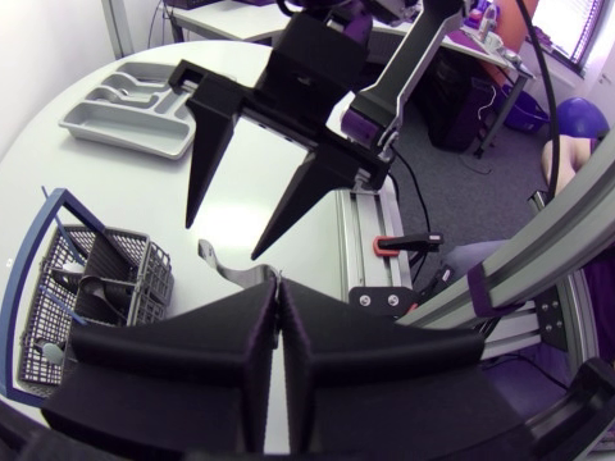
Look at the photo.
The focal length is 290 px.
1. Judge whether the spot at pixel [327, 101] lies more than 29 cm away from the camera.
no
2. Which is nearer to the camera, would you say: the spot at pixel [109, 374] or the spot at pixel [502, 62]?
The spot at pixel [109, 374] is closest.
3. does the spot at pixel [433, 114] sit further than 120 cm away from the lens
yes
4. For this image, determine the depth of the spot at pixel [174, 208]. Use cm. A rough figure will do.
I'd estimate 44 cm.
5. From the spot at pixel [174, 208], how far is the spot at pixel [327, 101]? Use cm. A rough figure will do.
About 37 cm.
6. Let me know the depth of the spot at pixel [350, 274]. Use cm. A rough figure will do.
About 39 cm.
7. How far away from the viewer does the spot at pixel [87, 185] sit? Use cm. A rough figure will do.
That's 44 cm.
